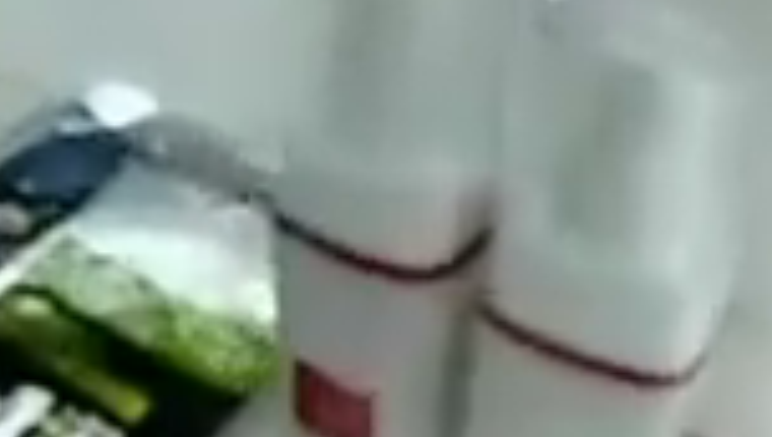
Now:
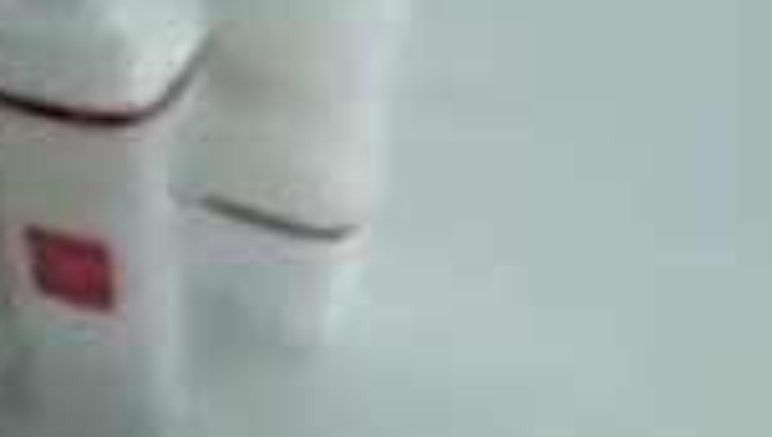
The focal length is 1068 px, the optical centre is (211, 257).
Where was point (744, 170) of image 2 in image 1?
out of view
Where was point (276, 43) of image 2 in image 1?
[765, 262]
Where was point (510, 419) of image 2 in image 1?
out of view
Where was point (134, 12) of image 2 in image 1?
[691, 254]
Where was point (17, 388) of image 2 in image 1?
out of view
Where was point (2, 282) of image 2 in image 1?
out of view
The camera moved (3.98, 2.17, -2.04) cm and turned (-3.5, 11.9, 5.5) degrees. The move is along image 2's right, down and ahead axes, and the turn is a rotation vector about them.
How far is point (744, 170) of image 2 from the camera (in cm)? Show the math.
Match in image 1: out of view, so can't triangulate
Depth by eye ≈ 27.9 cm
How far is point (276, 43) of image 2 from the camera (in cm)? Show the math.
Match in image 1: (765, 262)
Lens distortion: too large to triangulate
Depth by eye ≈ 18.0 cm
